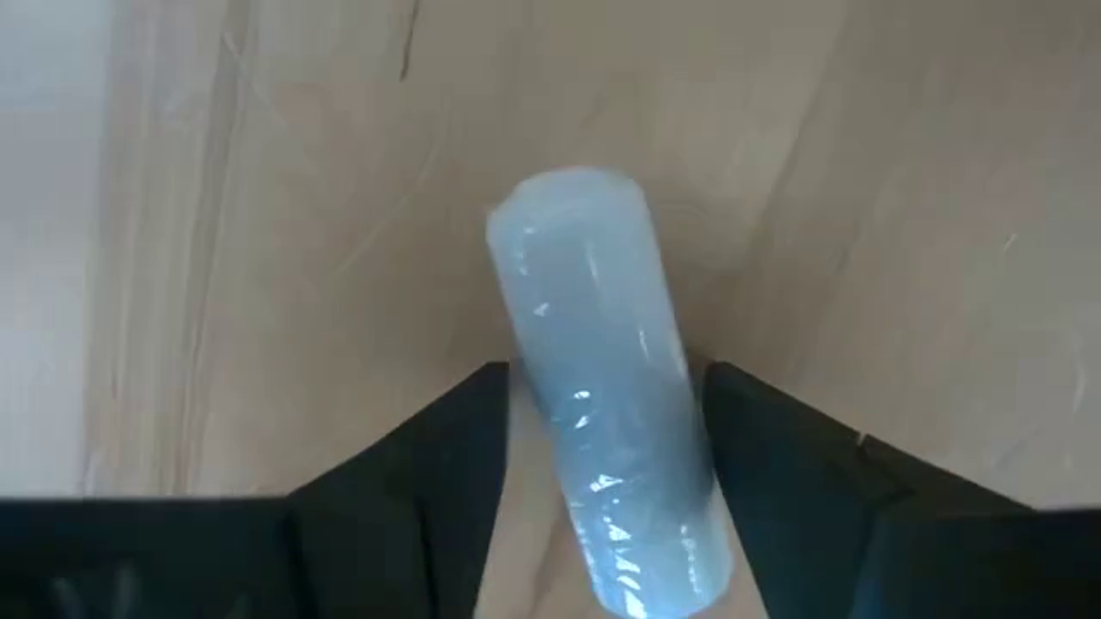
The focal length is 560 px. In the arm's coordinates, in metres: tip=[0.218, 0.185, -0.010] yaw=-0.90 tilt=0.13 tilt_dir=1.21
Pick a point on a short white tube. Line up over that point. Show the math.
Short white tube: pixel (602, 449)
Where the gripper would land: (601, 400)
Offset right in the picture ~ 0.000 m
Offset up in the picture ~ -0.004 m
Picture right, in the arm's axes = (cos(yaw), sin(yaw)) = (cos(-0.90), sin(-0.90)) = (0.622, -0.783)
Picture up, in the arm's axes = (-sin(yaw), cos(yaw)) = (0.783, 0.622)
Move = offset right * picture right + offset up * picture up = 0.000 * (0.622, -0.783) + (-0.004) * (0.783, 0.622) = (-0.003, -0.002) m
Target = tip + move = (0.218, 0.185) + (-0.003, -0.002) = (0.215, 0.183) m
Length of the move = sqrt((-0.003)**2 + (-0.002)**2) = 0.004 m
Lined up already (within 0.02 m)? 0.004 < 0.02, so yes
